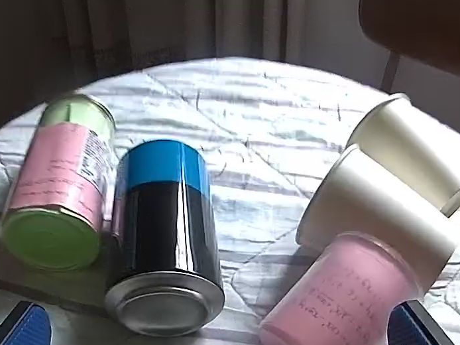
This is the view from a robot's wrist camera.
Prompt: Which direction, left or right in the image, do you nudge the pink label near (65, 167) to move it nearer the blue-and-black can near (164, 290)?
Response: right

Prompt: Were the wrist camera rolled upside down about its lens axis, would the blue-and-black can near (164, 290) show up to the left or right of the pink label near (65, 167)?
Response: left

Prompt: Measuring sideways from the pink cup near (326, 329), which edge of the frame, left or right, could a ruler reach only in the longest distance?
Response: left

